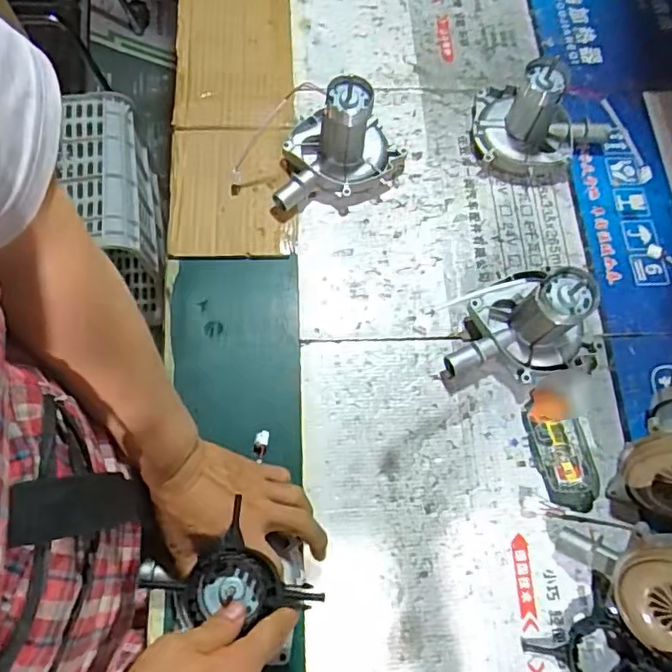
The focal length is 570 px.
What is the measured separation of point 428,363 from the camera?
0.601m

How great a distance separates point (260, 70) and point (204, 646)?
69.0 cm

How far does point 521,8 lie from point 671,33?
203 mm

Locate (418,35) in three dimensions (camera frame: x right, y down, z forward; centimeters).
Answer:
(11.7, -42.7, 81.2)

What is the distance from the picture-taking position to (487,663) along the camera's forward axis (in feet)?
1.635

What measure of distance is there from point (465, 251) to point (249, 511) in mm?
374

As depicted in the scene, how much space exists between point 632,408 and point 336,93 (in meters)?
0.452

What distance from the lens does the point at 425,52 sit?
0.791 m

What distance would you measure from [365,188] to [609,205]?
29.5 cm

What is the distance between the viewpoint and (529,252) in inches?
25.93

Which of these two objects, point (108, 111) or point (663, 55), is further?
point (108, 111)

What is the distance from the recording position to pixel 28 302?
1.023ft

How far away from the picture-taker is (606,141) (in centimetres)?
71.1

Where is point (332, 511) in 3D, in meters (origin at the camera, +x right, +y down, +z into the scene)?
(-0.003, 0.165, 0.537)

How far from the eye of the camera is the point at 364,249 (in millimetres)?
651

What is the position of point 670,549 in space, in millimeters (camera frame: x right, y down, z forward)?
(265, 169, 453)

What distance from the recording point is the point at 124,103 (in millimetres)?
1157

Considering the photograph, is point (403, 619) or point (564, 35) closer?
point (403, 619)

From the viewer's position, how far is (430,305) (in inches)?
24.63

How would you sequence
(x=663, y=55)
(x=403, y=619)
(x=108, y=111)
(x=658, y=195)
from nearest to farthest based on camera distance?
(x=403, y=619) → (x=658, y=195) → (x=663, y=55) → (x=108, y=111)

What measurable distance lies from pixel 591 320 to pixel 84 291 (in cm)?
51.0

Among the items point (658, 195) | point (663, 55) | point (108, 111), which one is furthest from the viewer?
point (108, 111)
